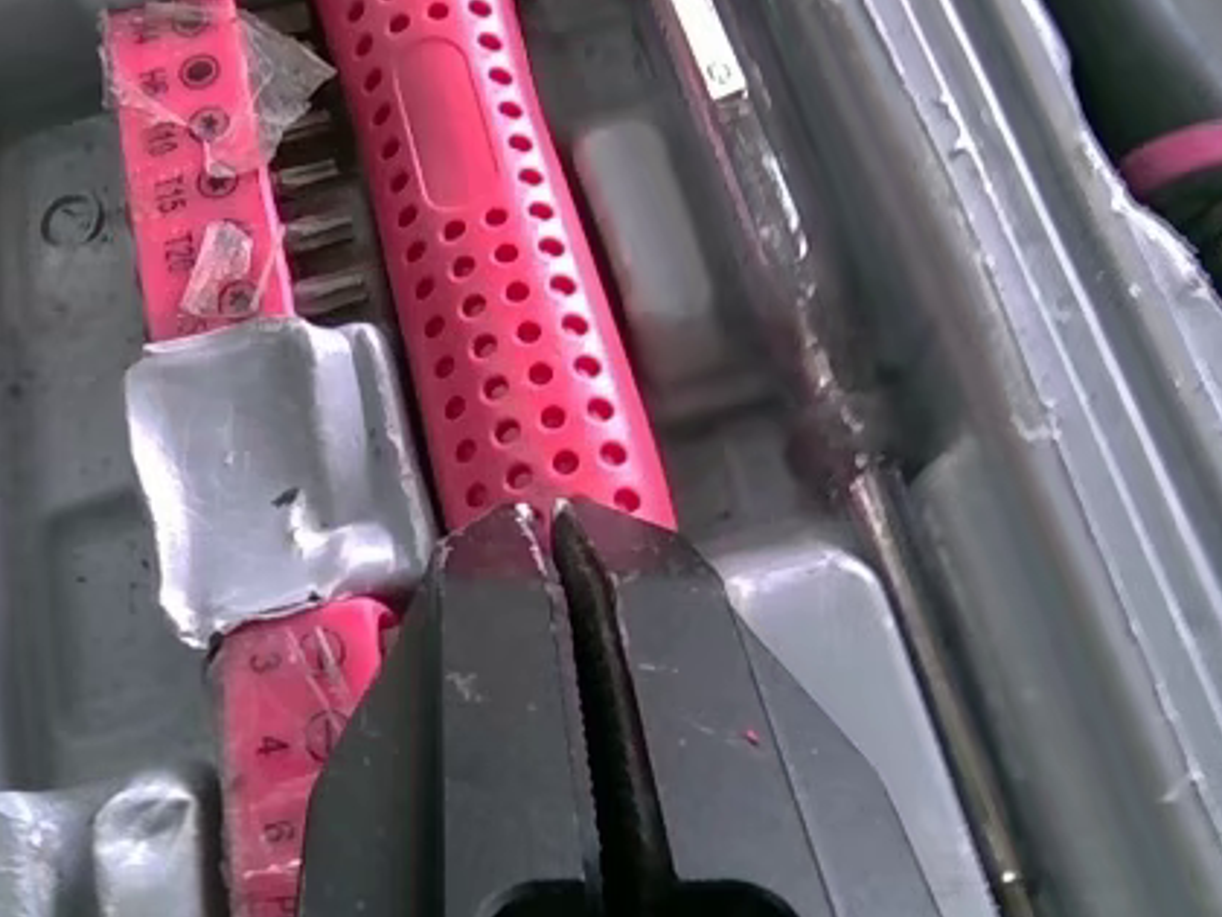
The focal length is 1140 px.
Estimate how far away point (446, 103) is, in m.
0.118
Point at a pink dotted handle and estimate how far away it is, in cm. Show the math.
Pixel: (533, 409)
Endpoints: (385, 248), (571, 201)
Span in pixels = √((571 − 385)² + (248 − 201)²) = 192 px
True span ≈ 1.9 cm
Distance = focal length × true span ÷ span in pixels = 1140 × 1.9 ÷ 192 = 11.3 cm
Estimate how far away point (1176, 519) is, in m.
0.092
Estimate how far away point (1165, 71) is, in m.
0.107
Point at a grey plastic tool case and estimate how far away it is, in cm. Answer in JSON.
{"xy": [1165, 638], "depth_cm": 8.9}
